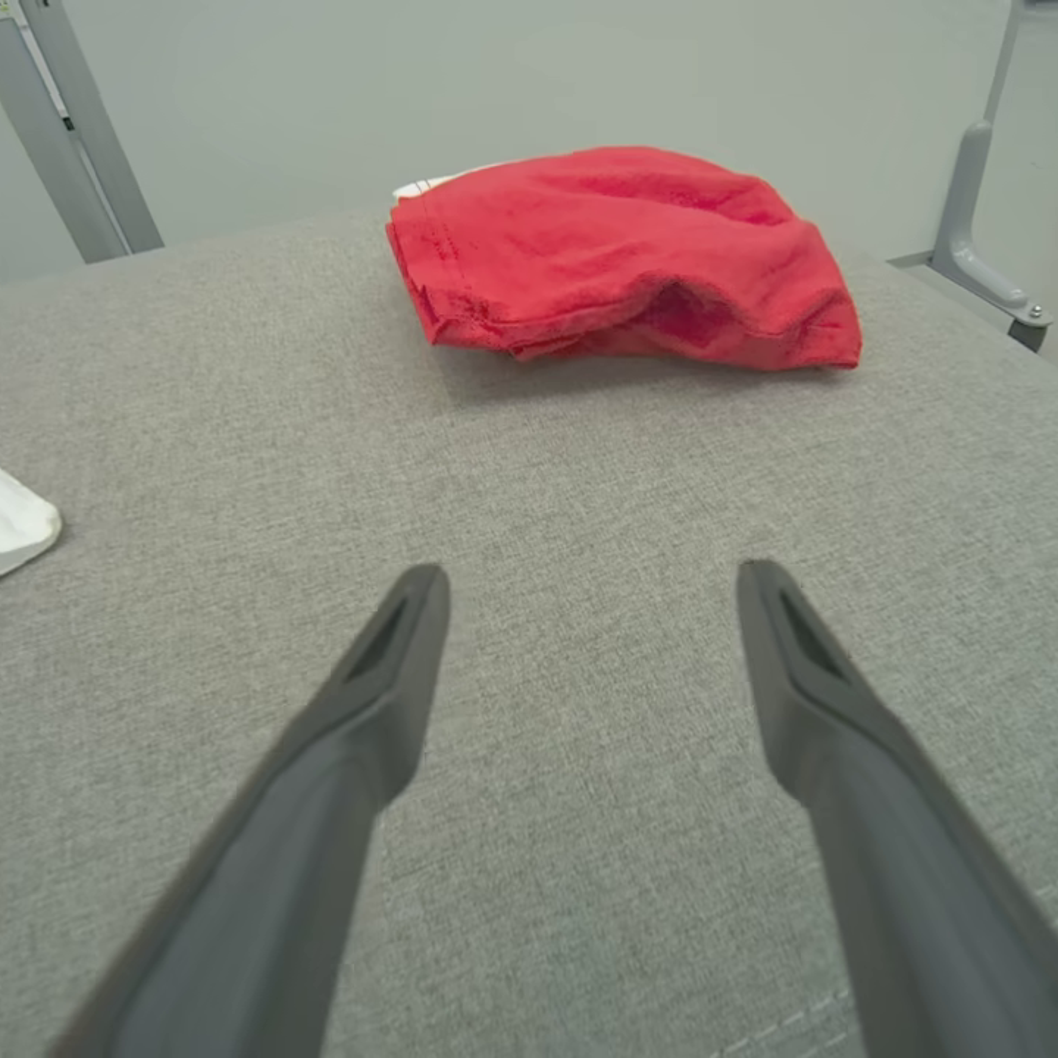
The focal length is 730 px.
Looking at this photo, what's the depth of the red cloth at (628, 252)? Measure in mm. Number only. 243
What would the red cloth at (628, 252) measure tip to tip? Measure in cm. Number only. 16.1
